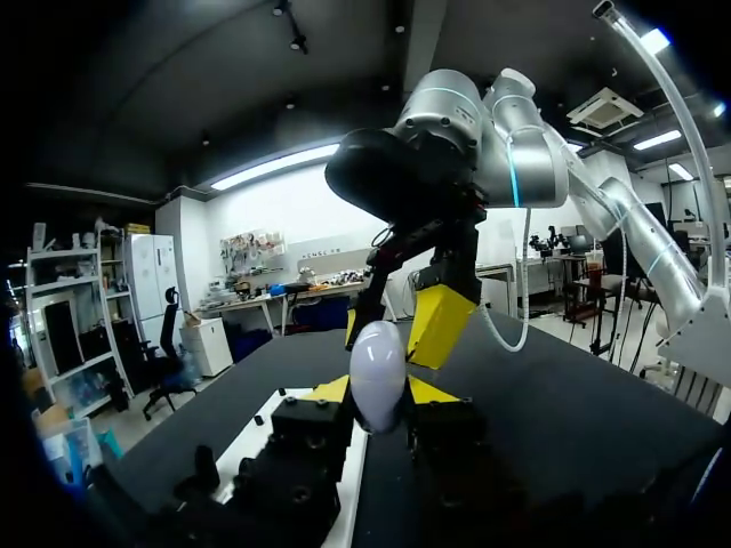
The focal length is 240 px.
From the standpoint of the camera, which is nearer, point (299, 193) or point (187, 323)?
point (187, 323)

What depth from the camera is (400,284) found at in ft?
10.009

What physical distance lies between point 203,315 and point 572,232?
18.620 feet

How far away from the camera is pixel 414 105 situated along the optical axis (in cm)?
19.6

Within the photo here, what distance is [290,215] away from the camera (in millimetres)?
3114

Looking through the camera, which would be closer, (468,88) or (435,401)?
(435,401)

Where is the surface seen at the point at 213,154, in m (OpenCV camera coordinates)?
(-2.542, -1.996, 2.541)

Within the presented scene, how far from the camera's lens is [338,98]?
2.405 meters

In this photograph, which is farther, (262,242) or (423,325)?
(262,242)

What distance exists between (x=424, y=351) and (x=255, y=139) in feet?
12.050

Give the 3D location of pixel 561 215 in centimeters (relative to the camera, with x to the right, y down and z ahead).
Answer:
(284.4, -114.9, 293.0)

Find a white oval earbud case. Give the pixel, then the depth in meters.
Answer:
(377, 368), 0.096 meters

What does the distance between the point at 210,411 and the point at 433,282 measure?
0.396 meters

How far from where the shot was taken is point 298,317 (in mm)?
2769

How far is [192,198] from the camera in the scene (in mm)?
2786

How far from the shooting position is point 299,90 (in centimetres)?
212.8

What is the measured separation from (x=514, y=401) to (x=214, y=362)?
2877 millimetres

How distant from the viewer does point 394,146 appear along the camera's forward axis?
0.147 metres
